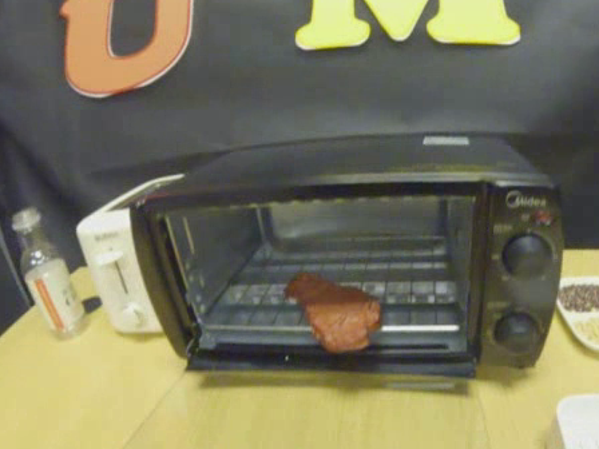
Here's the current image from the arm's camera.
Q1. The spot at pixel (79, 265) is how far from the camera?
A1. roughly 80 centimetres

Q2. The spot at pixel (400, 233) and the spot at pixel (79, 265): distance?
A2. roughly 64 centimetres

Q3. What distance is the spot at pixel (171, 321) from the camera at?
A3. roughly 38 centimetres

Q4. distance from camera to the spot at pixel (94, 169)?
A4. roughly 74 centimetres

